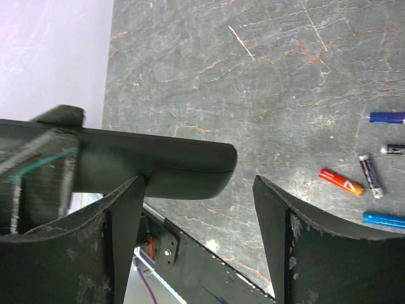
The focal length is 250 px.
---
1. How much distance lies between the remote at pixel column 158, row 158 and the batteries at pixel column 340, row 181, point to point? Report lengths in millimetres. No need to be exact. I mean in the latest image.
Somewhere around 200 millimeters.
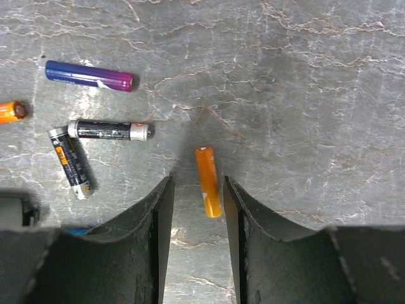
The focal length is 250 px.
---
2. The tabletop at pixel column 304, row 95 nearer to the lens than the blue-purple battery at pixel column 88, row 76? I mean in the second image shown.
no
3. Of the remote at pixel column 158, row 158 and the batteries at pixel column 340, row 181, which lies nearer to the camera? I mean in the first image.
The remote is in front.
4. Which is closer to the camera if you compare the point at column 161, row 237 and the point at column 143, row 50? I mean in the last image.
The nearer one is the point at column 161, row 237.
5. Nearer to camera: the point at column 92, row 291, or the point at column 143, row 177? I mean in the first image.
Closer: the point at column 92, row 291
